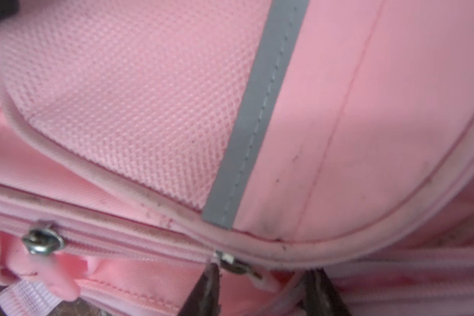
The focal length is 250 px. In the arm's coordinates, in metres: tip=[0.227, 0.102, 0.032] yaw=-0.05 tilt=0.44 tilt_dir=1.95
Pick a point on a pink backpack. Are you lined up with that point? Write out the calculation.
Pink backpack: pixel (290, 86)
Going straight down, the gripper lands at: (262, 274)
Error right in the image ≈ 0.011 m
Error up in the image ≈ 0.063 m
Image right, in the arm's axes = (cos(yaw), sin(yaw)) = (cos(-0.05), sin(-0.05)) = (0.999, -0.050)
Image up, in the arm's axes = (-sin(yaw), cos(yaw)) = (0.050, 0.999)
Move = error right · image right + error up · image up = 0.011 · (0.999, -0.050) + 0.063 · (0.050, 0.999) = (0.014, 0.062) m
Target = tip + move = (0.227, 0.102) + (0.014, 0.062) = (0.241, 0.164) m
Length of the move = √(0.014² + 0.062²) = 0.064 m
Lined up (within 0.02 m)? 0.064 ≥ 0.02, so no
